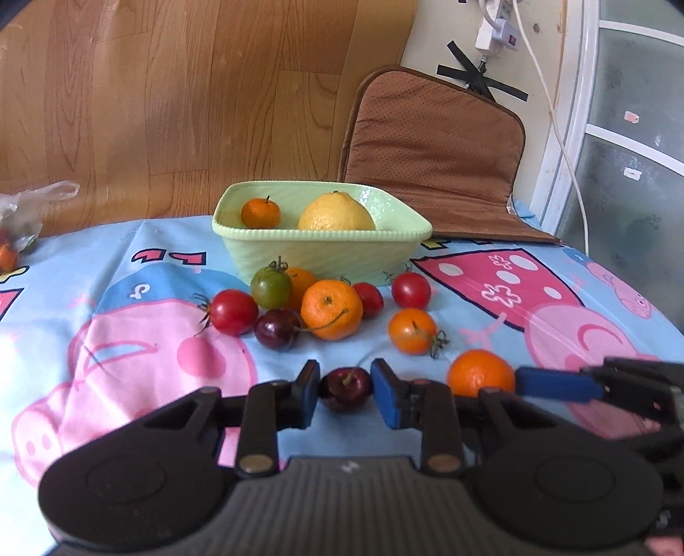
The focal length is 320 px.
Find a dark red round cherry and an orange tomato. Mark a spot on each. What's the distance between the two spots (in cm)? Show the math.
Dark red round cherry: pixel (345, 388), depth ≈ 13.9 cm
Orange tomato: pixel (260, 213), depth ≈ 30.1 cm
Gap in the image plane ≈ 15.0 cm
Depth gap = 30.1 − 13.9 = 16.2 cm
Straight-line distance = √(gap in the image plane² + depth gap²) = √(15.0² + 16.2²) = 22.1 cm
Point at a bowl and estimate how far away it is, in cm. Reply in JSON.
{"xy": [364, 255], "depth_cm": 22.8}
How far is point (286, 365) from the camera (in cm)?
17.3
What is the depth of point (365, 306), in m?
0.210
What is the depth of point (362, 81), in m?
0.377
